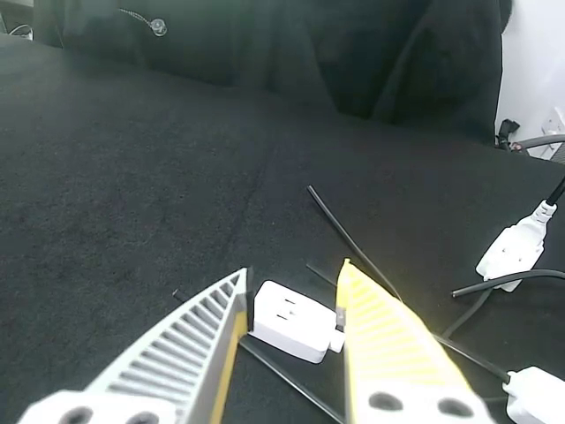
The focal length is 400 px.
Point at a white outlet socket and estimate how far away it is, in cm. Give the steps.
Position in the image: (290, 321)
Opposite edges: (285, 351), (309, 297)
Span in the image = √((309 - 285)² + (351 - 297)²) = 59 px
Physical span ≈ 3.3 cm
Distance = focal length × physical span / span in the image = 400 × 3.3 / 59 = 22.4 cm
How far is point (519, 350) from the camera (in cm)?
25.5
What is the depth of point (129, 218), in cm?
29.1
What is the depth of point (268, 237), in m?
0.29
